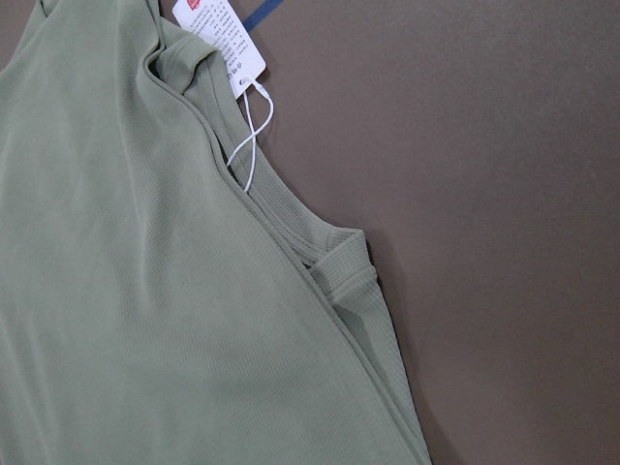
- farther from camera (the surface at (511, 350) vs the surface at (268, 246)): the surface at (268, 246)
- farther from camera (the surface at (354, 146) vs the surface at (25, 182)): the surface at (25, 182)
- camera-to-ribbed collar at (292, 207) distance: 26.0 centimetres
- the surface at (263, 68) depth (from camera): 27.8 centimetres
